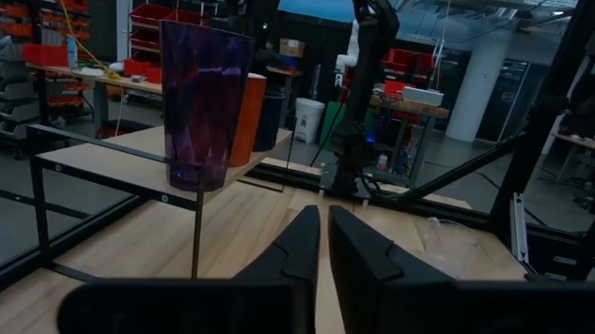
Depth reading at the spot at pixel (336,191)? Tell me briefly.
Somewhere near 0.74 m.

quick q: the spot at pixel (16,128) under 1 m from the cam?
no

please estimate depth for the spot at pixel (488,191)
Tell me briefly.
3.42 m.

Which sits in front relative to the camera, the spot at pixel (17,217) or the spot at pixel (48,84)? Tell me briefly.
The spot at pixel (17,217) sits closer.

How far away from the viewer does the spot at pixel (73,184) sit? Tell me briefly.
Depth: 2.55 m.

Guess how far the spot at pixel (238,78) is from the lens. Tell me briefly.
The spot at pixel (238,78) sits about 0.29 m away.

